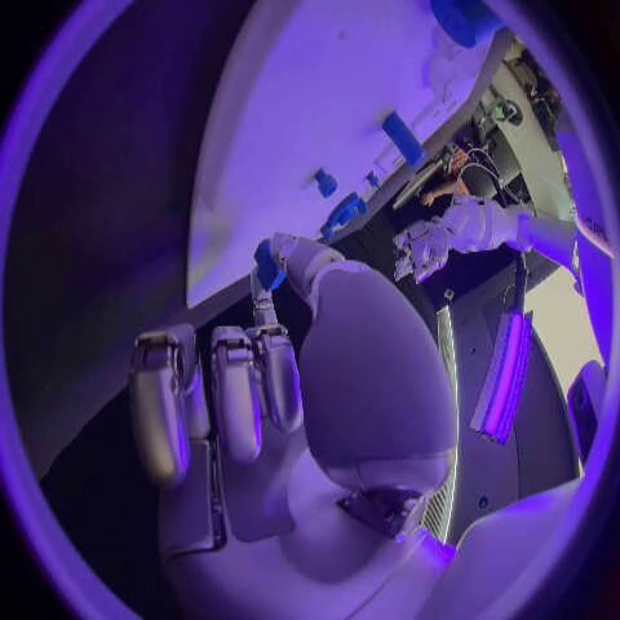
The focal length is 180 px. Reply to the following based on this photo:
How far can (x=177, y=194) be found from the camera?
67 mm

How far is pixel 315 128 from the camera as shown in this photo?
72 millimetres

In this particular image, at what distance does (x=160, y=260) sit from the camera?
90 millimetres

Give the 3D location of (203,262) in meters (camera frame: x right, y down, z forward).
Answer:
(-0.082, -0.030, 0.124)

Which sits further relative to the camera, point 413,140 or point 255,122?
point 413,140

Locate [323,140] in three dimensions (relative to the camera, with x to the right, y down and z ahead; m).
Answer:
(0.011, -0.081, 0.084)

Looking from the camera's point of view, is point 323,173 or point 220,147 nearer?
point 220,147

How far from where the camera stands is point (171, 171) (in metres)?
0.055

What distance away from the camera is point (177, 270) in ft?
0.367

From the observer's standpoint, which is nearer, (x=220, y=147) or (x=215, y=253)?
(x=220, y=147)

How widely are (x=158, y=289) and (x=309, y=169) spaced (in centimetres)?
13.4

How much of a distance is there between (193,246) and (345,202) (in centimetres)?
21.7

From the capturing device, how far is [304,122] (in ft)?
0.208

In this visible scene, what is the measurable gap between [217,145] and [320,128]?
0.178 feet

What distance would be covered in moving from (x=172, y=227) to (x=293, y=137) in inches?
3.11

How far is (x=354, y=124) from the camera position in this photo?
8.6 cm

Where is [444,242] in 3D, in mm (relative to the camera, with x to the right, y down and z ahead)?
(268, -105, 262)

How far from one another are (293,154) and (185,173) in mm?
57

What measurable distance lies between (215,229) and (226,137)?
6.1 centimetres

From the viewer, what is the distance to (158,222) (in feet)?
0.227

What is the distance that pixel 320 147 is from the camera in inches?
3.53
